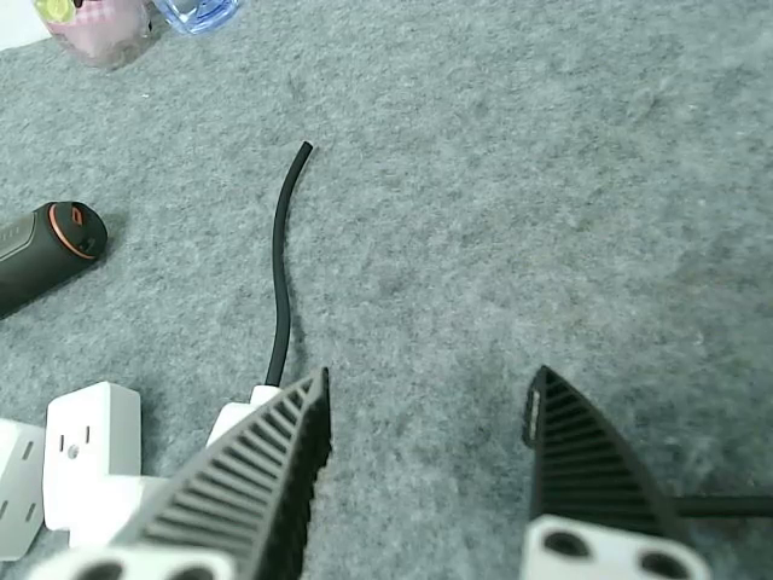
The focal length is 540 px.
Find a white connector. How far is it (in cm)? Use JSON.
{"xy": [19, 440], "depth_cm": 20.7}
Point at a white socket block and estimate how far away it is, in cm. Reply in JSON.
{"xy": [92, 425], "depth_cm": 20.4}
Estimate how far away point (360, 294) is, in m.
0.216
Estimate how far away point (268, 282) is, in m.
0.237
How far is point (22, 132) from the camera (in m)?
0.393
